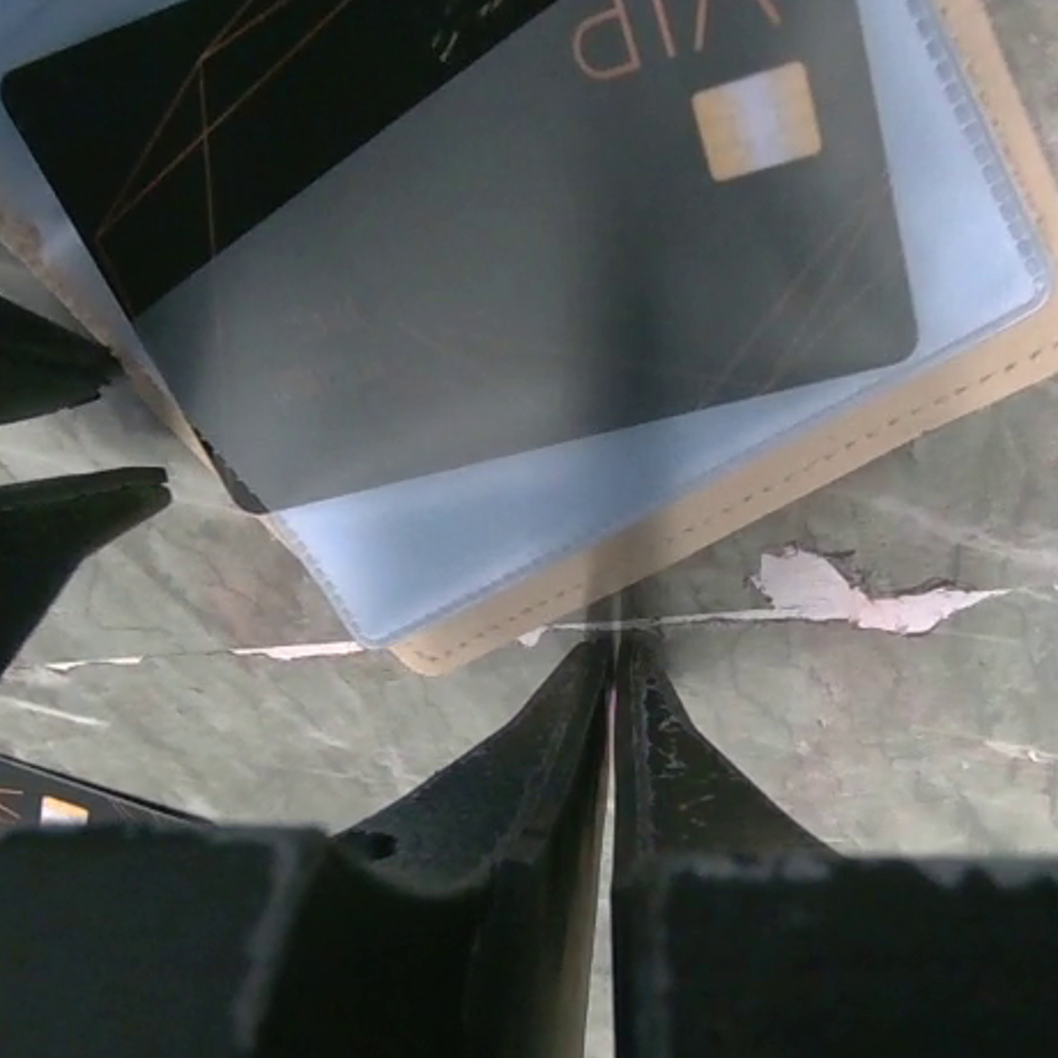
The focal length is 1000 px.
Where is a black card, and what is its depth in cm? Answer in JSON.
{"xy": [456, 265], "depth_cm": 11.5}
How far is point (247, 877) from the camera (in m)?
0.03
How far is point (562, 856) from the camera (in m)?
0.09
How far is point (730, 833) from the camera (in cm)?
7.8
